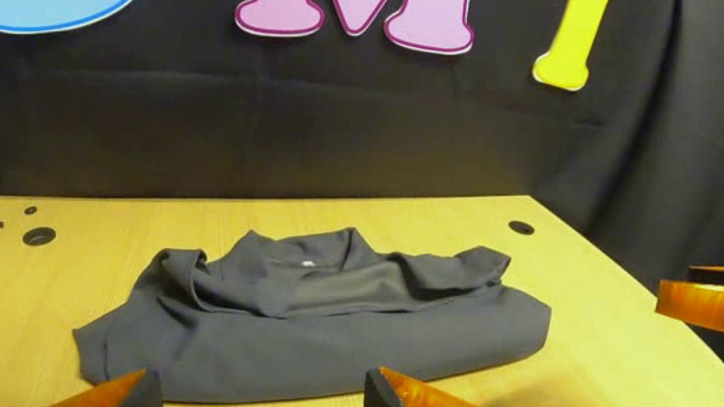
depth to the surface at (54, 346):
12.6 in
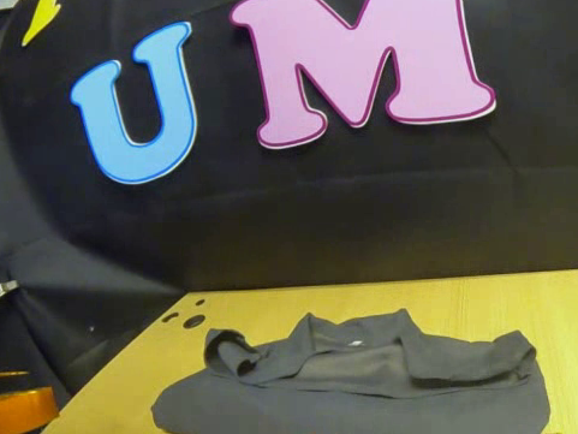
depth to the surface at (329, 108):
22.0 in
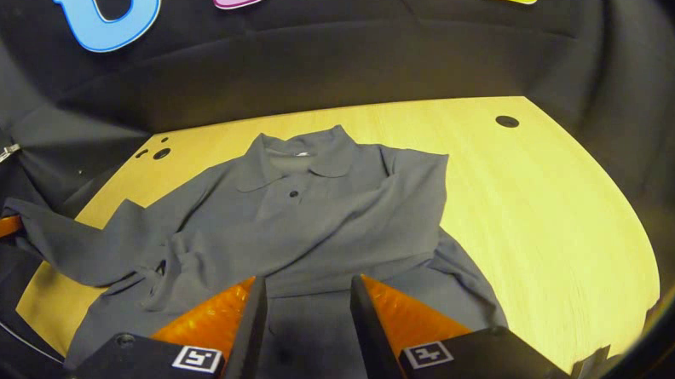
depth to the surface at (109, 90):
19.7 in
